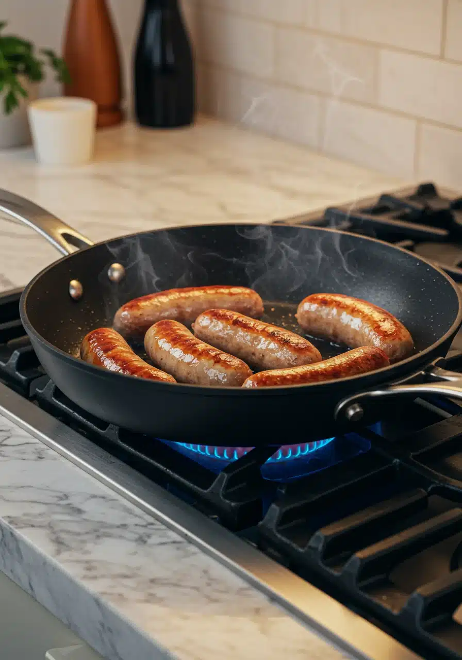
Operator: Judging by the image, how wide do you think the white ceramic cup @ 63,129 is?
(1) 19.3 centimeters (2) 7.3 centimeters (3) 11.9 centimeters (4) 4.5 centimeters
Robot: 2
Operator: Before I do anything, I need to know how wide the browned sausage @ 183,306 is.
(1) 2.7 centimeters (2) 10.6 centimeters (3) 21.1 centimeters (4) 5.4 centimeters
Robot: 1
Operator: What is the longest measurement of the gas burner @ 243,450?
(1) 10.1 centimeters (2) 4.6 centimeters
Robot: 1
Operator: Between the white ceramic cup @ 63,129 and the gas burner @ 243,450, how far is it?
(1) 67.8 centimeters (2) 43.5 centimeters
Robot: 1
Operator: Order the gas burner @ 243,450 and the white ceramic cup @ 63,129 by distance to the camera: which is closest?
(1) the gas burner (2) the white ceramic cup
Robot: 1
